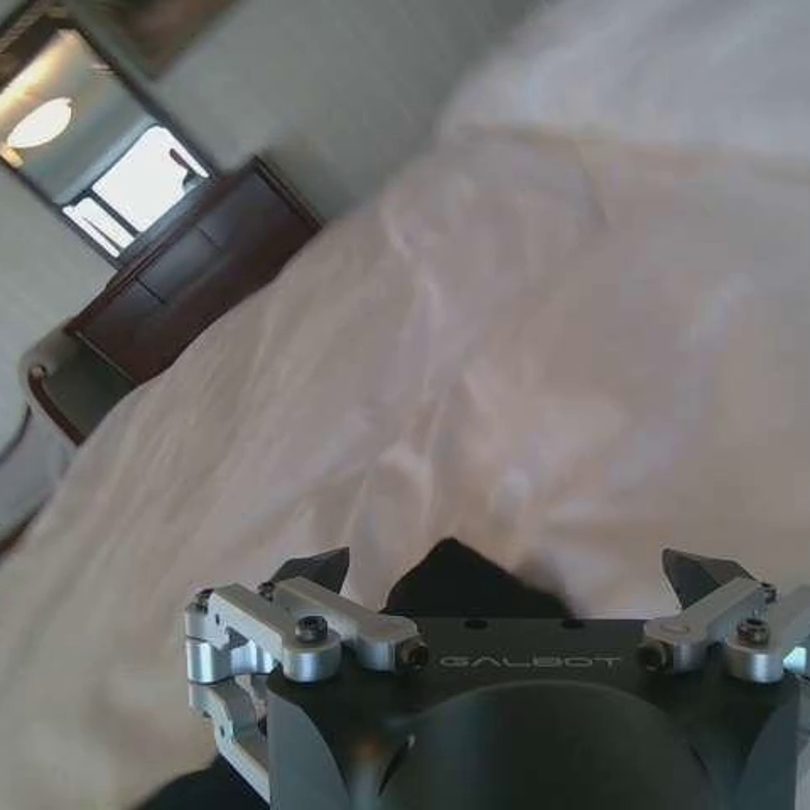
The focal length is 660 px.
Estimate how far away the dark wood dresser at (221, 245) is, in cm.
303.3
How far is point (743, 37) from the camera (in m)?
0.413
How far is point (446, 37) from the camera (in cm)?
322.0
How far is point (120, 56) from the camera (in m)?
2.953
